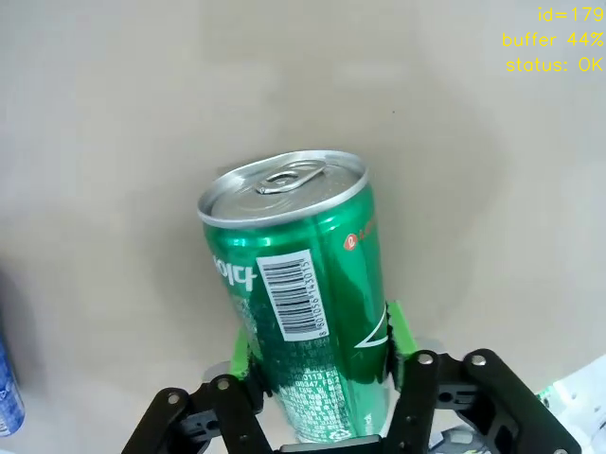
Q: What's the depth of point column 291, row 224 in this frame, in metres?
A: 0.083 metres
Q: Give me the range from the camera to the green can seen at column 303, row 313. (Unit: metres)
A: 0.094 metres
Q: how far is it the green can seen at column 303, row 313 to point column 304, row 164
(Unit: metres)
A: 0.050 metres
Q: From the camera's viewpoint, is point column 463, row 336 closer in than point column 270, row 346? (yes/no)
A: no
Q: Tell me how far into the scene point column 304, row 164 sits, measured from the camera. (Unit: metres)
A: 0.114 metres
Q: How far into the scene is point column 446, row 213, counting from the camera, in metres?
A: 0.141 metres
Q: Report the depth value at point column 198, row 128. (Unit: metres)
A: 0.116 metres
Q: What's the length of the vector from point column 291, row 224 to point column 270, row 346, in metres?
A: 0.043 metres
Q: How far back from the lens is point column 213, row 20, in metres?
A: 0.098 metres
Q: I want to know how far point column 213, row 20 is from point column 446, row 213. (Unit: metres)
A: 0.121 metres
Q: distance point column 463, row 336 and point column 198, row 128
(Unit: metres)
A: 0.176 metres
